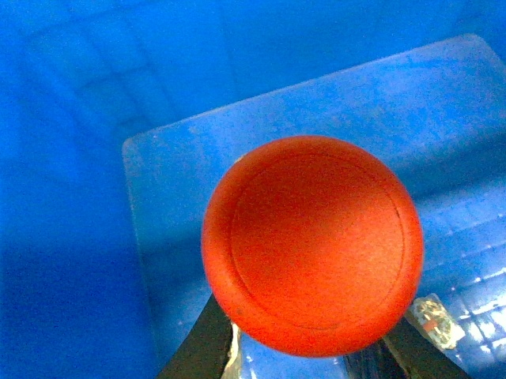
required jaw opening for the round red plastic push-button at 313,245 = 1.7 inches
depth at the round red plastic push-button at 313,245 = 2.4 inches
